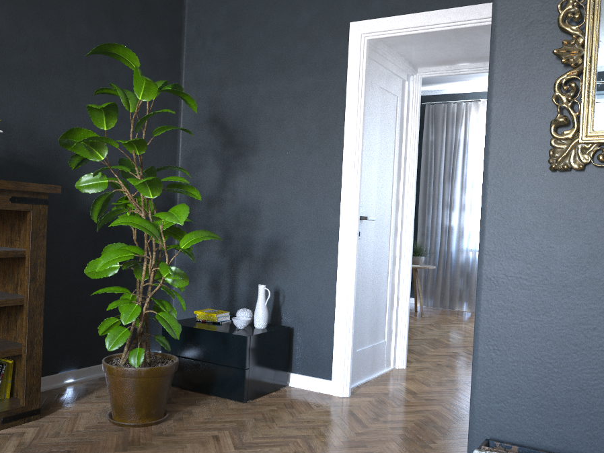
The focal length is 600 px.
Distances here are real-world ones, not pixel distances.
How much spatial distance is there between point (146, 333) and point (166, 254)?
46 cm

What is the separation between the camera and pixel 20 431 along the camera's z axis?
9.27 ft

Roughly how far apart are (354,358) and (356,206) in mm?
1006

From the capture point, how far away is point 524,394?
2.02 m

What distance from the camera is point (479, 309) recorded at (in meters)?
2.11

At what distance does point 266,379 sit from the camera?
11.7 feet

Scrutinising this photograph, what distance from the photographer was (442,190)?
8.04 m

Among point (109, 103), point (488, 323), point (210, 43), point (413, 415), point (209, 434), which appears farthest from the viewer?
point (210, 43)

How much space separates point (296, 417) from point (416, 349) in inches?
88.6

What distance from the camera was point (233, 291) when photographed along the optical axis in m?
4.10

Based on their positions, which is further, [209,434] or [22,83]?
[22,83]

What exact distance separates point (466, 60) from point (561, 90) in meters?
2.31

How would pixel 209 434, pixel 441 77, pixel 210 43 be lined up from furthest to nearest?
pixel 441 77 → pixel 210 43 → pixel 209 434

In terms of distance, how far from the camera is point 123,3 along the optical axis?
12.8 feet

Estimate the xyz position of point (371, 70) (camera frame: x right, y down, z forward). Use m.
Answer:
(0.45, -1.01, 3.88)

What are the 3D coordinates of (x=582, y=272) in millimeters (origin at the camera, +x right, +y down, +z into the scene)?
(923, 150, 1934)

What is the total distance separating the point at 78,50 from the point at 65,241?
1.14 meters

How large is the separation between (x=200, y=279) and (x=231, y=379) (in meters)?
1.02

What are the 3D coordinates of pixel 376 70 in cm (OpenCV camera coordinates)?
(49, -103, 394)

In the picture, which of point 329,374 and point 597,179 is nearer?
point 597,179

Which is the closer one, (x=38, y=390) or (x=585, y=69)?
(x=585, y=69)

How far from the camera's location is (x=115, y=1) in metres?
3.84

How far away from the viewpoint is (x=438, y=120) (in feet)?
26.4
